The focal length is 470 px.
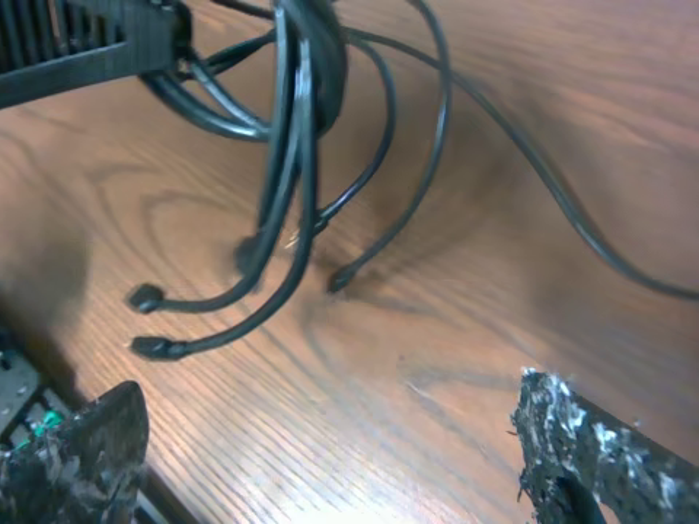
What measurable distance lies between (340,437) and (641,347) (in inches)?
7.47

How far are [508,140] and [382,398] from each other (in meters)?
0.22

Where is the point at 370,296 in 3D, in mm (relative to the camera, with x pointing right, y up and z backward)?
(15, -25, -344)

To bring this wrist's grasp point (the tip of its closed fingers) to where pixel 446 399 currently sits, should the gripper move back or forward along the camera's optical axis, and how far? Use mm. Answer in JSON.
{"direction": "forward", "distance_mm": 206}

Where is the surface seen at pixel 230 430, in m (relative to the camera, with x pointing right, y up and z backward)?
(-0.084, -0.119, -0.329)

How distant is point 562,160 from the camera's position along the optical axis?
1.146ft

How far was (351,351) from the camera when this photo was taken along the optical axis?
33.0 cm

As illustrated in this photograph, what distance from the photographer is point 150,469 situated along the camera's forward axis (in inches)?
13.08

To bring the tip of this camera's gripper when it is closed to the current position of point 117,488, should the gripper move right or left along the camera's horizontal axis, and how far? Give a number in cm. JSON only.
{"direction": "left", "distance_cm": 3.5}

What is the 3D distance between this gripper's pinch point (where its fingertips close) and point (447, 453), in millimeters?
219

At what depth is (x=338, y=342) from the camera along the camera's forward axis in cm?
33.5

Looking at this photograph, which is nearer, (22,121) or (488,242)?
(488,242)

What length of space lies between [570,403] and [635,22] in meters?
0.41

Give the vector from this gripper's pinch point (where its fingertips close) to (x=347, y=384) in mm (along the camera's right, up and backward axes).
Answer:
(4, -49, -226)

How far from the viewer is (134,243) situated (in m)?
0.43

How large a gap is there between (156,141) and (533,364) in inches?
16.15

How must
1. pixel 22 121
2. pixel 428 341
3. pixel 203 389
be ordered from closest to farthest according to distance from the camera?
pixel 428 341, pixel 203 389, pixel 22 121

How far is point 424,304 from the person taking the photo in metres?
0.33

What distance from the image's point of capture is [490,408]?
29.2 cm

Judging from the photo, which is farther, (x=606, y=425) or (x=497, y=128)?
(x=497, y=128)

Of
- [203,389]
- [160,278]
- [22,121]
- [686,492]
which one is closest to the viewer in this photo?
[686,492]

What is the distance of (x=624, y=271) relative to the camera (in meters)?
0.31

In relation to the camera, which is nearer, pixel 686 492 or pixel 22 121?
pixel 686 492

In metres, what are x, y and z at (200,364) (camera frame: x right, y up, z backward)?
(-0.115, -0.079, -0.357)

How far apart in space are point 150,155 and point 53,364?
0.22 m

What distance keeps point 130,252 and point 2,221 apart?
7.83 inches

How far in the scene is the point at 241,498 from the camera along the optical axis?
1.008ft
